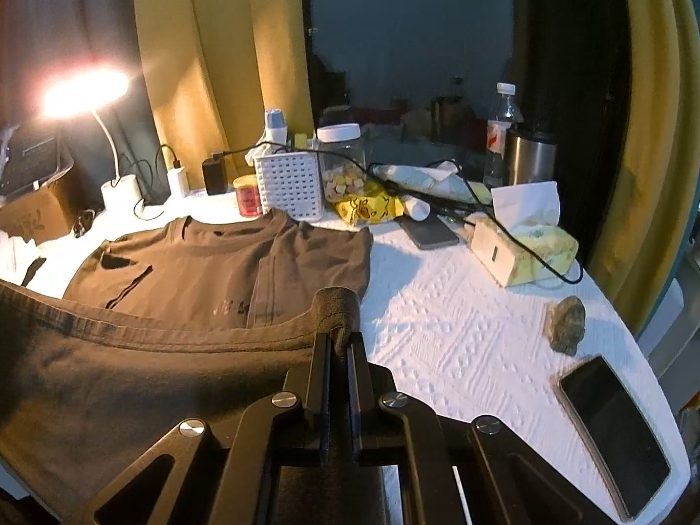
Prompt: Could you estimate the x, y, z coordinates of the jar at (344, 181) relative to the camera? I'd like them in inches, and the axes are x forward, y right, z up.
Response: (17.4, 0.5, 4.7)

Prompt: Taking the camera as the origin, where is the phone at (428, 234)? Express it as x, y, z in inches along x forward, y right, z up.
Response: (16.2, 5.1, 1.5)

